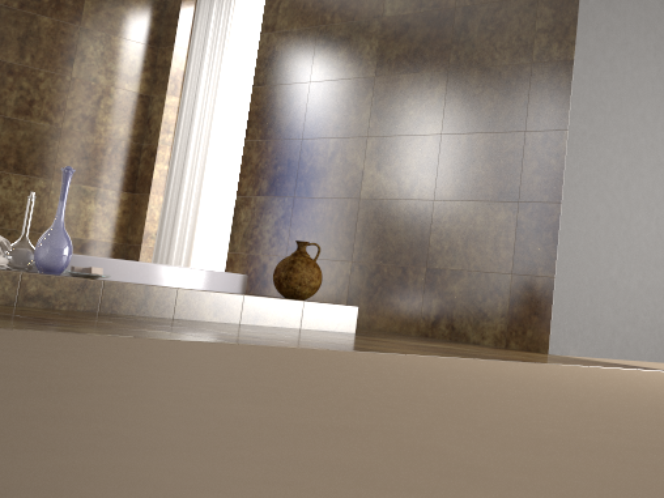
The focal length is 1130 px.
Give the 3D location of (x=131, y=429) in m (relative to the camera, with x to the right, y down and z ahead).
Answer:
(-0.21, 0.19, 1.28)

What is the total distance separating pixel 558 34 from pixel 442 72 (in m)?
0.80

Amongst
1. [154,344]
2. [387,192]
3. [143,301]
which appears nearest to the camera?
[154,344]

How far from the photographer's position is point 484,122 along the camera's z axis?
584 centimetres

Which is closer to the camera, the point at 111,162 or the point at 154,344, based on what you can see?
the point at 154,344

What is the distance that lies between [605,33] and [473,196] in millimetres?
1085

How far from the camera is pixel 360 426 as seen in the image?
1.52 metres

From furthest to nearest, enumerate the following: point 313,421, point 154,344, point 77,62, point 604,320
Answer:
point 77,62, point 604,320, point 154,344, point 313,421

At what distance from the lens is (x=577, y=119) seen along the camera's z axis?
5463 millimetres

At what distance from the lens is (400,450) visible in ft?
4.34

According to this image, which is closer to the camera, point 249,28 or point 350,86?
point 350,86

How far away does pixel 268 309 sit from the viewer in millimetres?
5065

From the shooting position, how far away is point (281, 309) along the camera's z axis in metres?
5.11

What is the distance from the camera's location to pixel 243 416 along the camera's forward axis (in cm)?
151

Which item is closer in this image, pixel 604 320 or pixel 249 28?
pixel 604 320

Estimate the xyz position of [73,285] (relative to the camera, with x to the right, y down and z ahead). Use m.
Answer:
(-0.96, 0.12, 4.46)

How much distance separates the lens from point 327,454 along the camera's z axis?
1231 mm

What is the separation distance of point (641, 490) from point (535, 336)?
4.31 metres

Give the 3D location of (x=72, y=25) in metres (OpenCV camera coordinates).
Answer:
(-1.78, -1.54, 7.87)

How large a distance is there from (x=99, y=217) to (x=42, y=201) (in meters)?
0.44

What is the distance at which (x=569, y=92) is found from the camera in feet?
17.8

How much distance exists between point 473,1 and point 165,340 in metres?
3.49

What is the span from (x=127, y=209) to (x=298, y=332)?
3.85 m
